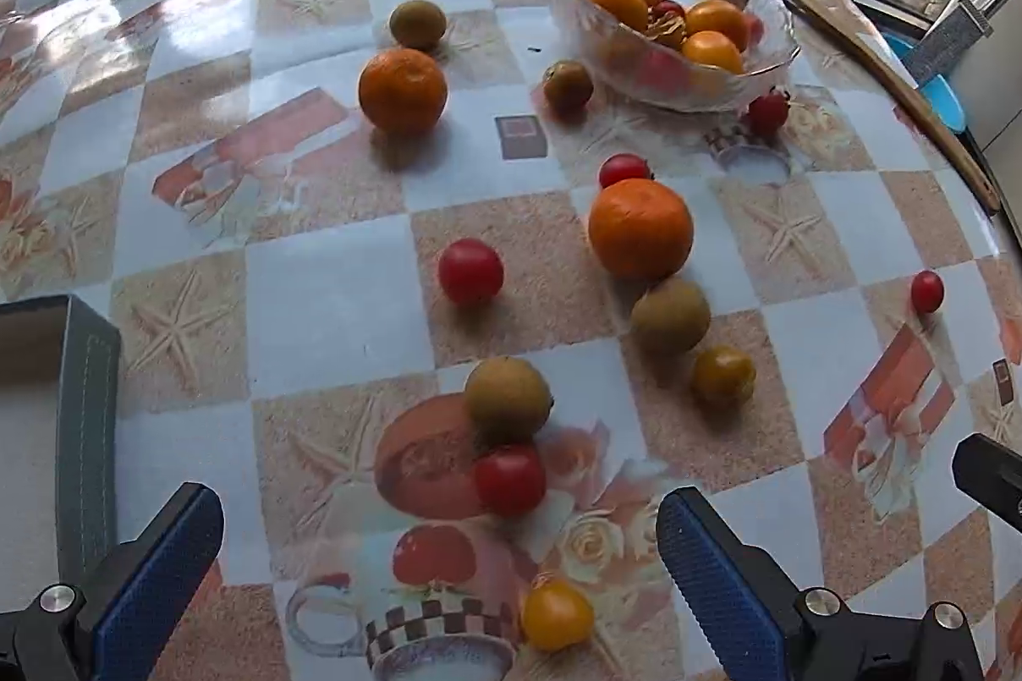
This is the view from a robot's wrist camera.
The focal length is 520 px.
Measured across, the red tomato seen at column 510, row 480 comes to 21 mm.
The 3D distance between the yellow tomato seen at column 557, row 614 and the open box seen at column 90, row 403 comes to 171 mm.
The photo places the red tomato seen at column 510, row 480 at a depth of 148 mm.
The z-distance from the camera to the brownish fruit seen at column 505, row 398 is 152 mm.
